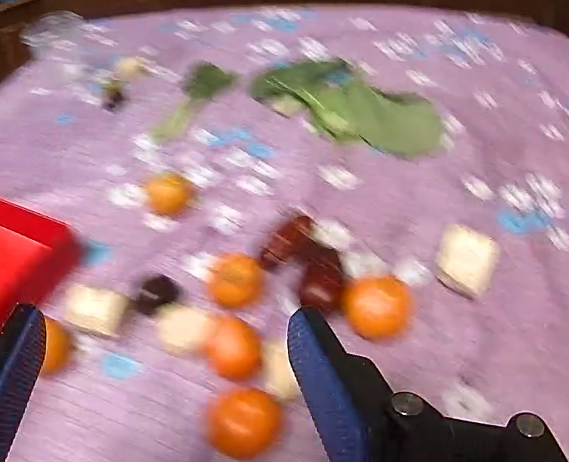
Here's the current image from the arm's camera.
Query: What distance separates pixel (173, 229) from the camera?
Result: 31.8 centimetres
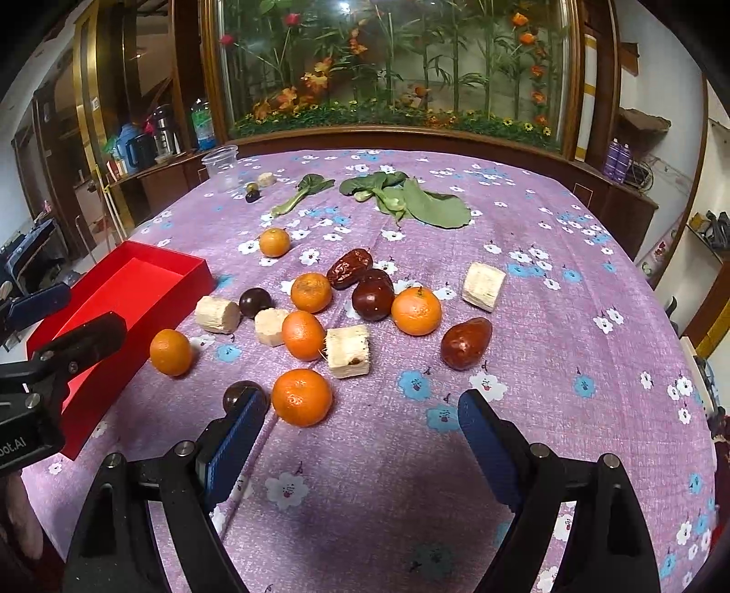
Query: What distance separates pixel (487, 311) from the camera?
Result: 22.1 centimetres
